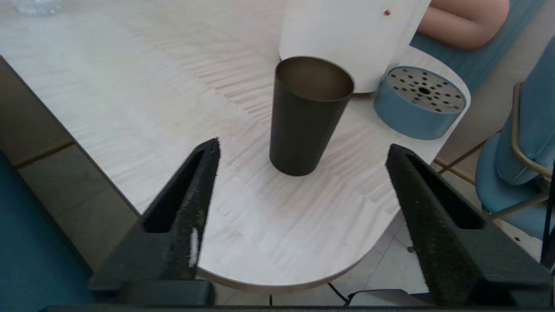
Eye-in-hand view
(1) The smoky-black tumbler cup seen at (x=308, y=115) is how far from the camera? Roughly is fine. Reply in plain English.
Solution: I'd say 27 centimeters.
(2) Can you tell how far pixel (x=498, y=118) is from the camera? Roughly is fine. Reply in plain English.
Solution: It's about 124 centimeters away.
(3) I'd like the distance from the camera to pixel (x=91, y=236). Roughly is fine. Reply in plain English.
Solution: Roughly 103 centimeters.
(4) Is pixel (x=55, y=51) or pixel (x=21, y=232) the nearer one? Reply in plain English.
Solution: Pixel (x=55, y=51) is nearer.
(5) What is the distance between the camera and pixel (x=334, y=194)? Roughly is fine. Reply in plain English.
Solution: Pixel (x=334, y=194) sits about 33 centimeters away.
(6) Work out how far pixel (x=180, y=75) is from the camera's viewpoint. Roughly is fine. Reply in plain English.
Solution: Approximately 46 centimeters.
(7) How distant is pixel (x=21, y=232) from the smoky-black tumbler cup seen at (x=308, y=115)? Roughly is fine. Reply in plain English.
Solution: Just about 61 centimeters.
